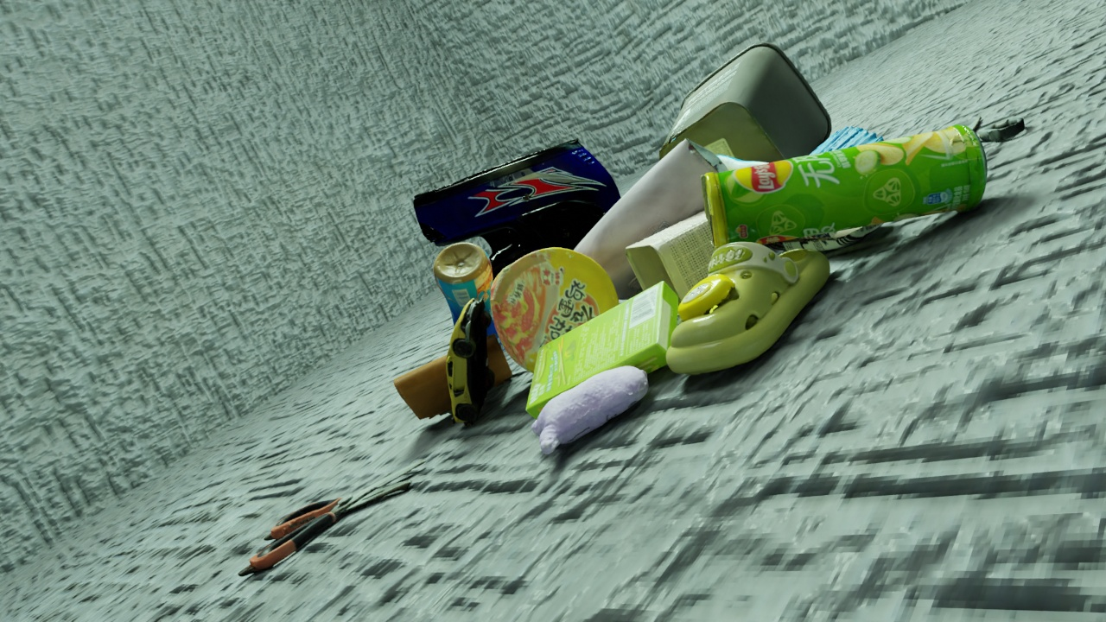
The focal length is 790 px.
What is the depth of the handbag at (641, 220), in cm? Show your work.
Edge pixels: (712, 154), (606, 272)
Physical size across the view ≈ 18.8 cm
Size in the image = √((712 − 606)² + (272 − 154)²) = 159 px
Depth = focal length × physical size / size in the image = 790 × 18.8 / 159 = 93.4 cm
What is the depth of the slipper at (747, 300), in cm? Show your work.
Edge pixels: (797, 250), (690, 374)
Physical size across the view ≈ 13.5 cm
Size in the image = √((797 − 690)² + (374 − 250)²) = 164 px
Depth = focal length × physical size / size in the image = 790 × 13.5 / 164 = 65.0 cm
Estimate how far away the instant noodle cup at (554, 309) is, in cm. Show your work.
Edge pixels: (499, 342), (599, 264)
Physical size across the view ≈ 14.2 cm
Size in the image = √((599 − 499)² + (342 − 264)²) = 127 px
Depth = focal length × physical size / size in the image = 790 × 14.2 / 127 = 88.3 cm
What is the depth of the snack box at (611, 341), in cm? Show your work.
Edge pixels: (528, 396), (677, 318)
Physical size across the view ≈ 15.5 cm
Size in the image = √((677 − 528)² + (396 − 318)²) = 168 px
Depth = focal length × physical size / size in the image = 790 × 15.5 / 168 = 72.9 cm
